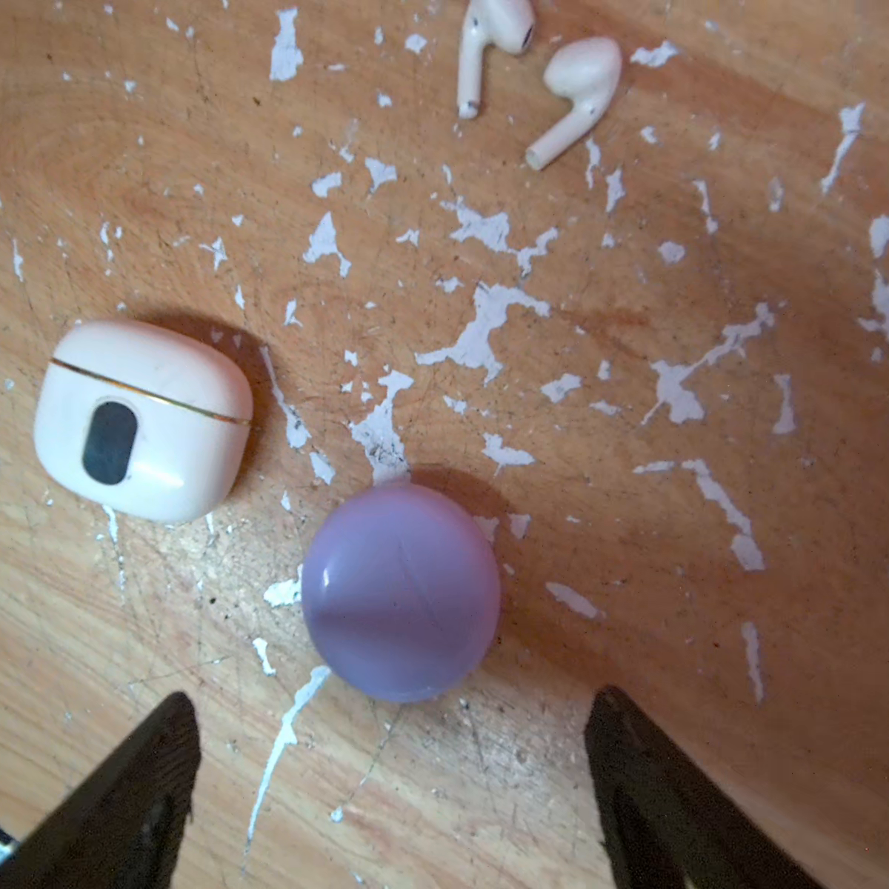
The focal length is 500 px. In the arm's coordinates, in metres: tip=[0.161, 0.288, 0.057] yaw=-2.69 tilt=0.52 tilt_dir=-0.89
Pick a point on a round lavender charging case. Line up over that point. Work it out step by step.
Round lavender charging case: at (400, 563)
Going straight down, the gripper lands at: (404, 659)
Offset right in the image ≈ -0.001 m
Offset up in the image ≈ 0.021 m
Image right, in the arm's axes = (cos(yaw), sin(yaw)) = (cos(-2.69), sin(-2.69)) = (-0.900, -0.436)
Image up, in the arm's axes = (-sin(yaw), cos(yaw)) = (0.436, -0.900)
Move = offset right × image right + offset up × image up = -0.001 × (-0.900, -0.436) + 0.021 × (0.436, -0.900) = (0.010, -0.018) m
Target = tip + move = (0.161, 0.288) + (0.010, -0.018) = (0.171, 0.270) m
Length of the move = √(0.010² + (-0.018)²) = 0.021 m
Lined up to begin with (within 0.02 m)? 0.021 ≥ 0.02, so no
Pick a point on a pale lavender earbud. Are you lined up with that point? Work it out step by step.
Pale lavender earbud: at (583, 72)
Going straight down, the gripper lands at: (404, 659)
Offset right in the image ≈ 0.045 m
Offset up in the image ≈ 0.135 m
Image right, in the arm's axes = (cos(yaw), sin(yaw)) = (cos(-2.69), sin(-2.69)) = (-0.900, -0.436)
Image up, in the arm's axes = (-sin(yaw), cos(yaw)) = (0.436, -0.900)
Move = offset right × image right + offset up × image up = 0.045 × (-0.900, -0.436) + 0.135 × (0.436, -0.900) = (0.018, -0.141) m
Target = tip + move = (0.161, 0.288) + (0.018, -0.141) = (0.179, 0.147) m
Length of the move = √(0.018² + (-0.141)²) = 0.142 m
Lined up (within 0.02 m)? 0.142 ≥ 0.02, so no
